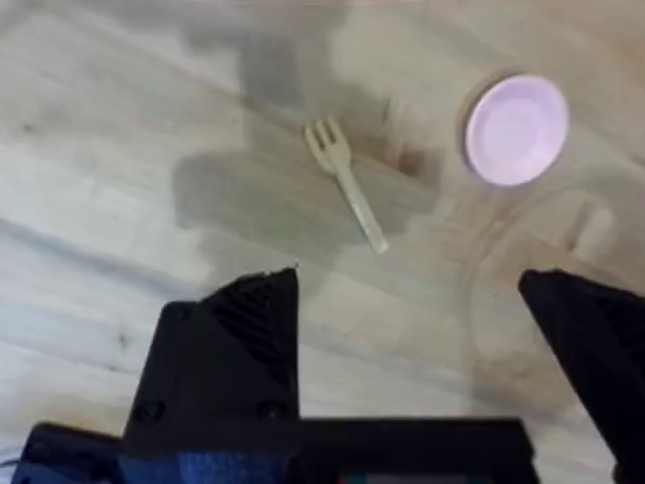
[INFO] point <100, 235> depth value: 325 millimeters.
[INFO] the pink plate at <518, 129> camera range: 368 millimeters.
[INFO] sensor-to-fork at <347, 182> distance: 355 millimeters.
